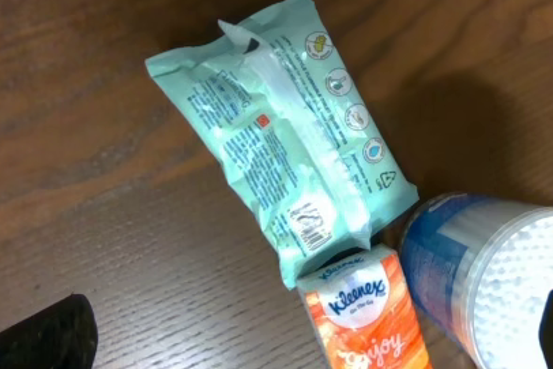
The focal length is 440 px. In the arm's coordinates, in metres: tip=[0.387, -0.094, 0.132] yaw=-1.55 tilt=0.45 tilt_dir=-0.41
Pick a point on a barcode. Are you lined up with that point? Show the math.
Barcode: at (307, 219)
Spot straight below the gripper: (260, 236)
Offset right in the picture ≈ 0.022 m
Offset up in the picture ≈ 0.009 m
Picture right, in the arm's axes = (cos(yaw), sin(yaw)) = (cos(-1.55), sin(-1.55)) = (0.021, -1.000)
Picture up, in the arm's axes = (-sin(yaw), cos(yaw)) = (1.000, 0.021)
Move = offset right * picture right + offset up * picture up = 0.022 * (0.021, -1.000) + 0.009 * (1.000, 0.021) = (0.009, -0.022) m
New position = tip + move = (0.387, -0.094) + (0.009, -0.022) = (0.396, -0.116) m
Distance to move = sqrt(0.009^2 + (-0.022)^2) = 0.024 m
Lined up (within 0.02 m)? 0.024 >= 0.02, so no
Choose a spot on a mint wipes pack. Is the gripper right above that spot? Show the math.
Mint wipes pack: at (258, 86)
Spot straight below the gripper: (260, 236)
Offset right in the picture ≈ -0.003 m
Offset up in the picture ≈ 0.071 m
Picture right, in the arm's axes = (cos(yaw), sin(yaw)) = (cos(-1.55), sin(-1.55)) = (0.021, -1.000)
Picture up, in the arm's axes = (-sin(yaw), cos(yaw)) = (1.000, 0.021)
Move = offset right * picture right + offset up * picture up = -0.003 * (0.021, -1.000) + 0.071 * (1.000, 0.021) = (0.071, 0.004) m
New position = tip + move = (0.387, -0.094) + (0.071, 0.004) = (0.458, -0.090) m
Distance to move = sqrt(0.071^2 + 0.004^2) = 0.071 m
Lined up (within 0.02 m)? 0.071 >= 0.02, so no
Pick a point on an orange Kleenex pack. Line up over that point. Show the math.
Orange Kleenex pack: at (356, 290)
Spot straight below the gripper: (260, 236)
Offset right in the picture ≈ 0.045 m
Offset up in the picture ≈ -0.025 m
Picture right, in the arm's axes = (cos(yaw), sin(yaw)) = (cos(-1.55), sin(-1.55)) = (0.021, -1.000)
Picture up, in the arm's axes = (-sin(yaw), cos(yaw)) = (1.000, 0.021)
Move = offset right * picture right + offset up * picture up = 0.045 * (0.021, -1.000) + (-0.025) * (1.000, 0.021) = (-0.024, -0.046) m
New position = tip + move = (0.387, -0.094) + (-0.024, -0.046) = (0.363, -0.140) m
Distance to move = sqrt((-0.024)^2 + (-0.046)^2) = 0.052 m
Already lined up (within 0.02 m)? 0.052 >= 0.02, so no
